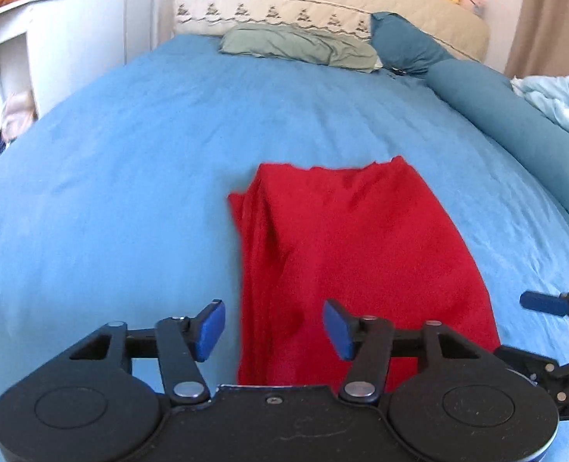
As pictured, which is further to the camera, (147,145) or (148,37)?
(148,37)

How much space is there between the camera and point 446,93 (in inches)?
37.06

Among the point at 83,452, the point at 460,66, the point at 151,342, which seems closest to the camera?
the point at 83,452

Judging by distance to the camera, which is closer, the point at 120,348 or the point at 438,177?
the point at 120,348

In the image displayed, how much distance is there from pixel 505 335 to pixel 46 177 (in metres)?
0.575

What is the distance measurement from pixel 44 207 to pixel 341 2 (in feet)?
5.259

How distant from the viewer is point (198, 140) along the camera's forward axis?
15.36 inches

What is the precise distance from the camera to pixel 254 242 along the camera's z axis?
250mm

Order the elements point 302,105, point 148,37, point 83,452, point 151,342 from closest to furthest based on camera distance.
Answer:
point 83,452, point 151,342, point 302,105, point 148,37

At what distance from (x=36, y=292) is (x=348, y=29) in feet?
5.431

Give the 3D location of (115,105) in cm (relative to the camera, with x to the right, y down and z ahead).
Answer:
(-31.9, -24.3, 44.7)

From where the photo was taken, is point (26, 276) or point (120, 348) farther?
point (26, 276)

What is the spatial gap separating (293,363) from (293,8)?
1.599m

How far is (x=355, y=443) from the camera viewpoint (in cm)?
4.4

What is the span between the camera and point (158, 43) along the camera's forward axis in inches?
51.89

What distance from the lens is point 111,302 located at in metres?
0.191

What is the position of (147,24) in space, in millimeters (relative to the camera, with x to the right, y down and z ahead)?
(-748, -1169, 1177)

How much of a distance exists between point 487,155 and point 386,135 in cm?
33.0

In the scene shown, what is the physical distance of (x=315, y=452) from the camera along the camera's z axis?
0.042m

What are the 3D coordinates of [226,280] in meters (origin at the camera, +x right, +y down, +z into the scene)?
(-0.047, 0.040, 0.231)

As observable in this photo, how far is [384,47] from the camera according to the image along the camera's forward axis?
1210 millimetres

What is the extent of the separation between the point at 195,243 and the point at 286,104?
0.419 m

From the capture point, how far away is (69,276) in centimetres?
19.7
